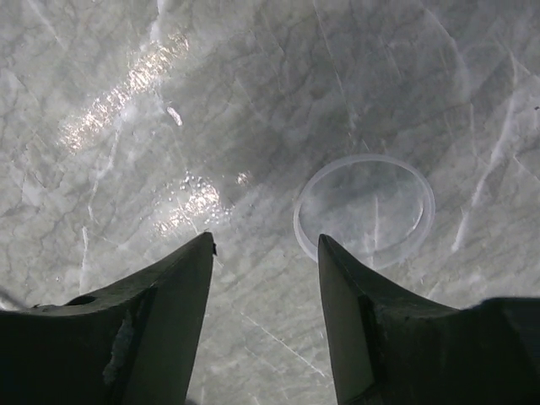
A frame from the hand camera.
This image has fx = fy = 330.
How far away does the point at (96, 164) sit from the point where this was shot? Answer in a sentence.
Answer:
The point at (96, 164) has a depth from the camera of 6.1 inches.
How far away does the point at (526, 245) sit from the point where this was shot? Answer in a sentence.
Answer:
The point at (526, 245) has a depth from the camera of 6.9 inches.
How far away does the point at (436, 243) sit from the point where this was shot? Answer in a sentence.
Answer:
The point at (436, 243) has a depth from the camera of 6.9 inches.
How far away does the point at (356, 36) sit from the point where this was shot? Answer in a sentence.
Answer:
The point at (356, 36) has a depth from the camera of 4.9 inches.
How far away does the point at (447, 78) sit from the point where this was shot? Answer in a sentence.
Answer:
The point at (447, 78) has a depth from the camera of 5.2 inches.
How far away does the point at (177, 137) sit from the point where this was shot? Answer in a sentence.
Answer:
The point at (177, 137) has a depth from the camera of 5.8 inches.
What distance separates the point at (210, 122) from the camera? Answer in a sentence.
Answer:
The point at (210, 122) lies at roughly 5.6 inches from the camera.
